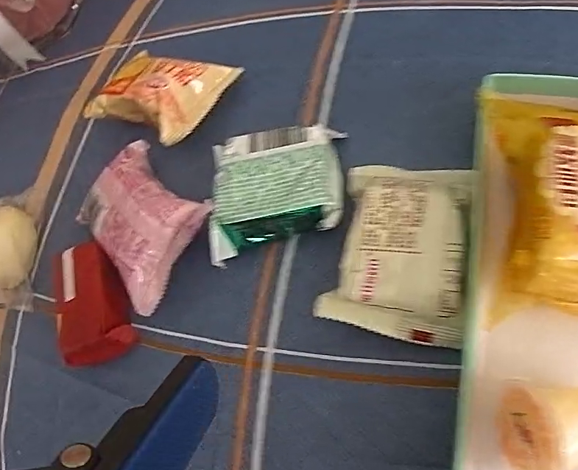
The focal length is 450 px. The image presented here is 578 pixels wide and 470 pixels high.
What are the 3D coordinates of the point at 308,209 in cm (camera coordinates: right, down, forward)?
(0.9, -1.1, 20.5)

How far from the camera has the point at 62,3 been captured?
436 millimetres

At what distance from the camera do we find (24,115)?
392mm

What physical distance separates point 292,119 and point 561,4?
0.629 feet

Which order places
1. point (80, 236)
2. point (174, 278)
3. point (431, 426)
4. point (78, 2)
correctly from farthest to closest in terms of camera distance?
point (78, 2)
point (80, 236)
point (174, 278)
point (431, 426)

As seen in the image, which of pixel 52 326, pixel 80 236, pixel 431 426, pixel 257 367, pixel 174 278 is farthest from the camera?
pixel 80 236

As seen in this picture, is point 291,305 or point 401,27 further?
point 401,27

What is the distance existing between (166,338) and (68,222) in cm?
12.9

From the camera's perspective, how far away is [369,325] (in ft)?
0.601

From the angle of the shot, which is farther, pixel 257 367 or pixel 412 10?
pixel 412 10

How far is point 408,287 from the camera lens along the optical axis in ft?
0.585

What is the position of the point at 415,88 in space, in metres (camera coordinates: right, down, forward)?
(0.068, -0.083, 0.236)

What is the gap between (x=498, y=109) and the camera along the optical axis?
0.580 ft

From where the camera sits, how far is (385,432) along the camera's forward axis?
0.175 metres

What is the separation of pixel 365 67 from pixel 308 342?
0.529 feet

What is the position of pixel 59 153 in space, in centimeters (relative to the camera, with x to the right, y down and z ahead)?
(-19.2, -6.3, 33.4)

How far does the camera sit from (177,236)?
0.216 m

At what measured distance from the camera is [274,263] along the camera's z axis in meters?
0.226

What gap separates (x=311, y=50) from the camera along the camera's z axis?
0.276m

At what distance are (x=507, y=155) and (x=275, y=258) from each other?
121 mm

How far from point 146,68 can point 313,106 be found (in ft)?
0.387

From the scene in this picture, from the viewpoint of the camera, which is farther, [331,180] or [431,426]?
[331,180]

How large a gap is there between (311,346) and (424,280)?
0.061m
